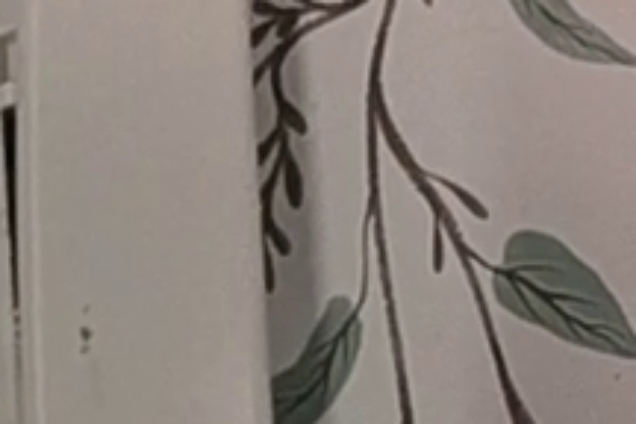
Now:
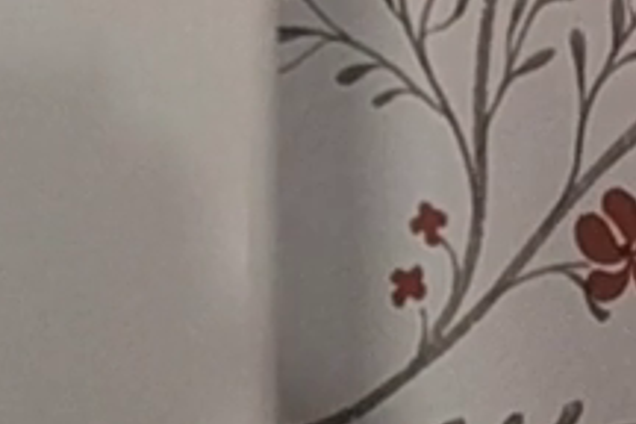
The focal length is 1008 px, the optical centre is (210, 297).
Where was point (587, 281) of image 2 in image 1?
out of view
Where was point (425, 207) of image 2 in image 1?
out of view
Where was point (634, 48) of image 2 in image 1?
out of view
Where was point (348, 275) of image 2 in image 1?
out of view
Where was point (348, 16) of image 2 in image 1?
out of view
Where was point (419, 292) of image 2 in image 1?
out of view
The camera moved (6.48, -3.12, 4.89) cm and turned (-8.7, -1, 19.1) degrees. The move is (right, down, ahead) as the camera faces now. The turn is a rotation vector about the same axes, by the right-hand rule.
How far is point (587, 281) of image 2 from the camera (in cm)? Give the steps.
Same point in image 1: out of view, so can't triangulate
Depth by eye ≈ 10.0 cm
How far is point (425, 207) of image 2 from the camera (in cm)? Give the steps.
Same point in image 1: out of view, so can't triangulate
Depth by eye ≈ 9.9 cm
